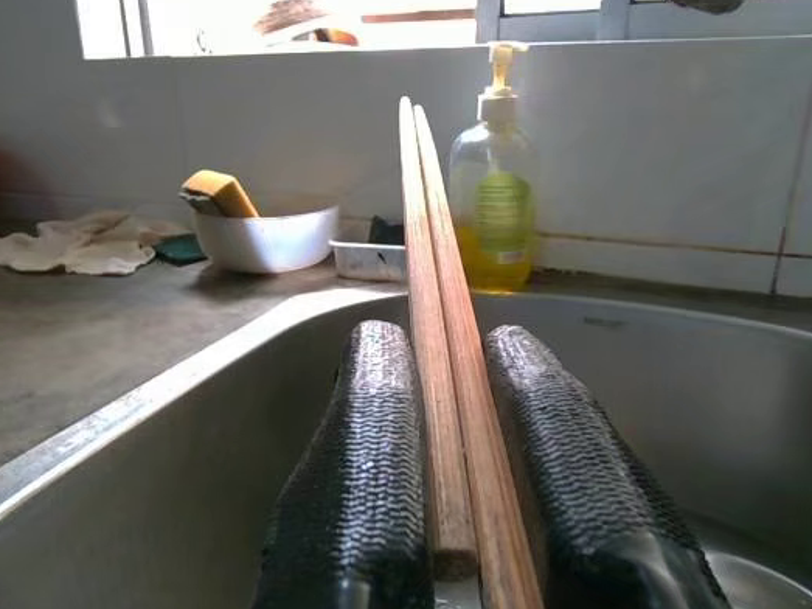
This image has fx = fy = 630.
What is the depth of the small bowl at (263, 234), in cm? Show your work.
Real size ≈ 12.3 cm
Opposite edges: (196, 234), (333, 234)
Size in the image = 333 - 196 = 137 px
Depth = focal length × real size / size in the image = 630 × 12.3 / 137 = 56.6 cm
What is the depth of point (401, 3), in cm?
84.5
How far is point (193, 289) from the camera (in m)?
0.540
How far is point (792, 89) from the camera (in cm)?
45.6
